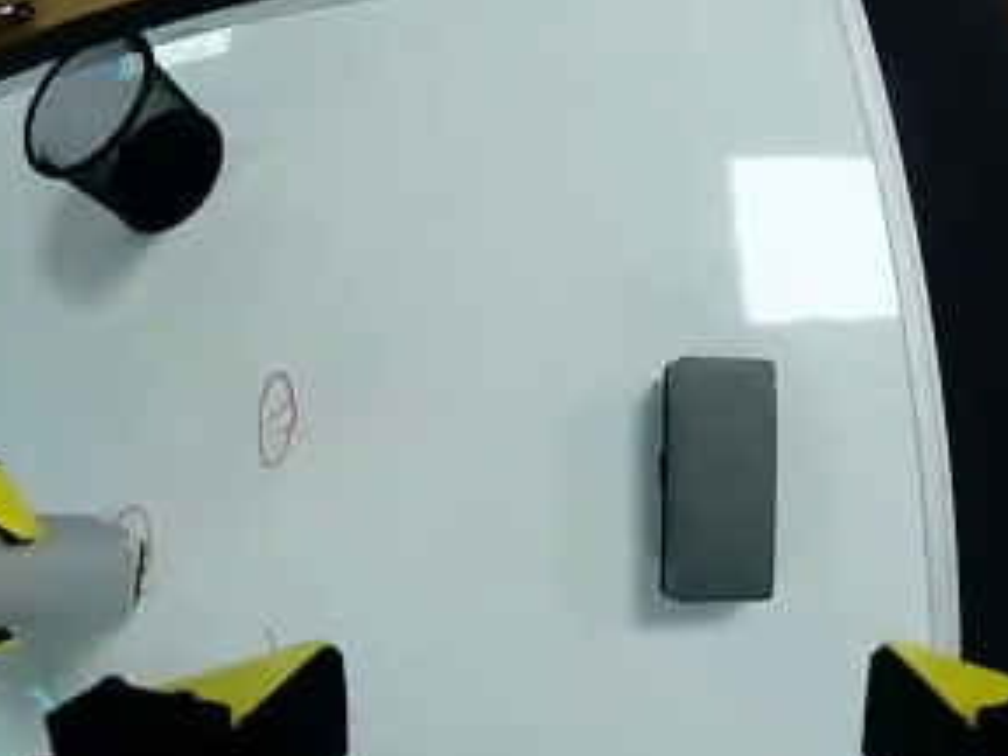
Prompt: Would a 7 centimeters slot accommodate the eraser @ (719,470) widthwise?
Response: Yep.

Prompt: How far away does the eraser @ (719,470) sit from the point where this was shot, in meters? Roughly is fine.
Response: ~0.32 meters.

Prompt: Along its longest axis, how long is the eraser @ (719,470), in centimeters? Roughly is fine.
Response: ~11 centimeters.

